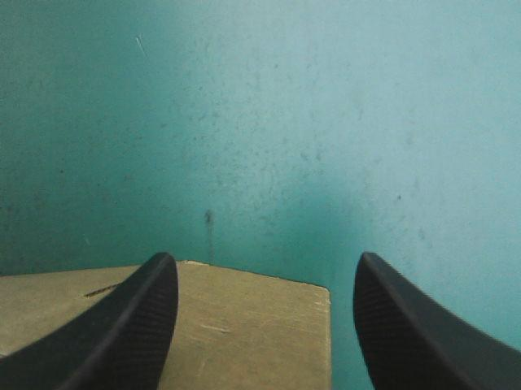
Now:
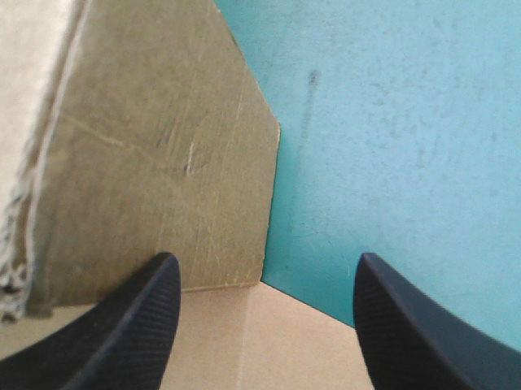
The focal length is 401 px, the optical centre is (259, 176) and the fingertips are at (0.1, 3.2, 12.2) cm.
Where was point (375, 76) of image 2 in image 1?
[261, 210]
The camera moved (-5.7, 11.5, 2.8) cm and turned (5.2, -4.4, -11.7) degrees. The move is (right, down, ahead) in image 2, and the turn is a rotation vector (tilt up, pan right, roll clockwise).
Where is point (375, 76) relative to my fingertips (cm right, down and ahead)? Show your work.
Same point in image 1: (261, 210)
Lens distortion: small
With the camera's turn undone = (261, 210) rotated by (-5.2, 4.4, 11.7) degrees = (281, 250)
Parallax in y = 250 − 76 = 174 px
Pixels from centre = 250 − 176 = 74 px
Depth = (focal length × move down − pixels from centre × move ahead) / parallax = (401 × 11.5 − 74 × 2.8) / 174 = (4611.5 − 207.2) / 174 = 4404.3 / 174 = 25.3 cm
Right of the camera = (x − centre x) × depth / focal length = (375 − 259) × 25.3 / 401 = 7.3 cm
Down from the camera = (y − centre y) × depth / focal length = (76 − 176) × 25.3 / 401 = -6.3 cm
From the fingertips = (right, down, depth) − fingertips = (7.3, -6.3, 25.3) − (0.1, 3.2, 12.2) = (7.2, -9.5, 13.1) cm
Would closing now pinch that exact spot? no
